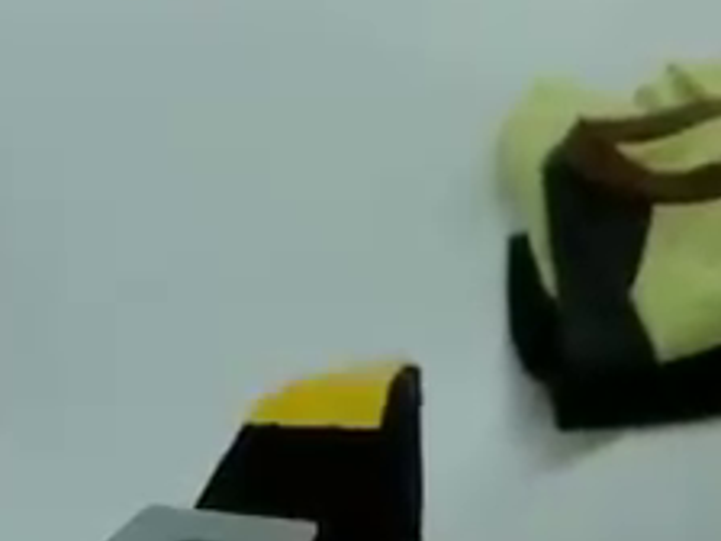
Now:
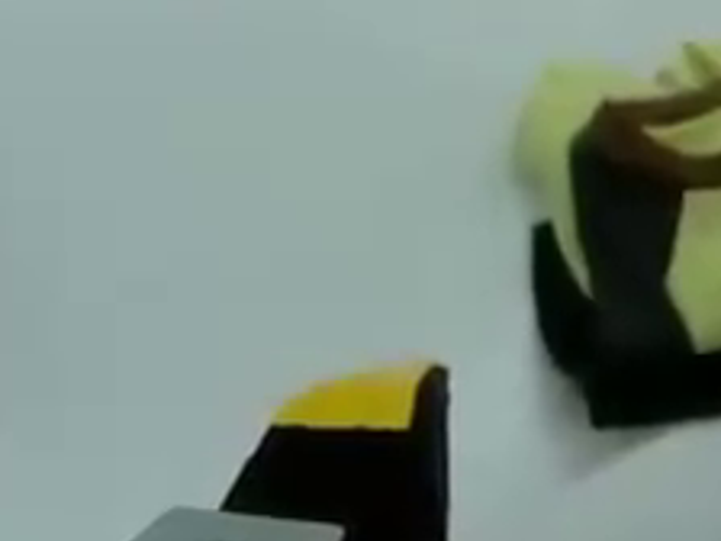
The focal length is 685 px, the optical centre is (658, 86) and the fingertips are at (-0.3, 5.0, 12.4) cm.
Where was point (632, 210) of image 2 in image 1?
[603, 225]
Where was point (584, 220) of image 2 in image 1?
[556, 233]
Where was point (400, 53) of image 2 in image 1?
[392, 69]
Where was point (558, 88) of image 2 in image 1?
[542, 105]
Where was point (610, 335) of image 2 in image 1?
[574, 343]
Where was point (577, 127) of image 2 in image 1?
[552, 144]
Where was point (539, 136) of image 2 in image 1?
[517, 152]
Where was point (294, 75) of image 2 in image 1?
[289, 89]
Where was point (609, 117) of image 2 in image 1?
[584, 135]
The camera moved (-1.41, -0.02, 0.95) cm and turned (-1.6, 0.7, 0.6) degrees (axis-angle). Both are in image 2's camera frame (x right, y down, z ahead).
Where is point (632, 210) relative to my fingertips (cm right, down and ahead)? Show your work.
Same point in image 1: (603, 225)
Lens distortion: small
Corrected for the turn = (603, 225) rotated by (1.6, -0.7, -0.6) degrees = (596, 206)
Shift in x = 596 − 632 = -36 px
Pixels from centre = 596 − 658 = -62 px
Depth = (focal length × move right − pixels from centre × move ahead) / shift = (685 × (-1.41) − (-62) × 0.95) / (-36) = (-965.85 − (-58.9)) / (-36) = -906.95 / (-36) = 25.2 cm
Right of the camera = (x − centre x) × depth / focal length = (632 − 658) × 25.2 / 685 = -1.0 cm
Down from the camera = (y − centre y) × depth / focal length = (210 − 86) × 25.2 / 685 = 4.6 cm
Offset = (right, down, depth) − fingertips = (-1.0, 4.6, 25.2) − (-0.3, 5.0, 12.4) = (-0.7, -0.4, 12.8) cm
Between the fingers? no
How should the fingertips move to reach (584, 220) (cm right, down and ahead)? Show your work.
Same point in image 1: (556, 233)
Lens distortion: small
Corrected for the turn = (556, 233) rotated by (1.6, -0.7, -0.6) degrees = (549, 214)
Shift in x = 549 − 584 = -35 px
Pixels from centre = 549 − 658 = -109 px
Depth = (focal length × move right − pixels from centre × move ahead) / shift = (685 × (-1.41) − (-109) × 0.95) / (-35) = (-965.85 − (-103.55)) / (-35) = -862.3 / (-35) = 24.6 cm
Right of the camera = (x − centre x) × depth / focal length = (584 − 658) × 24.6 / 685 = -2.7 cm
Down from the camera = (y − centre y) × depth / focal length = (220 − 86) × 24.6 / 685 = 4.8 cm
Offset = (right, down, depth) − fingertips = (-2.7, 4.8, 24.6) − (-0.3, 5.0, 12.4) = (-2.4, -0.2, 12.2) cm
Between the fingers? no
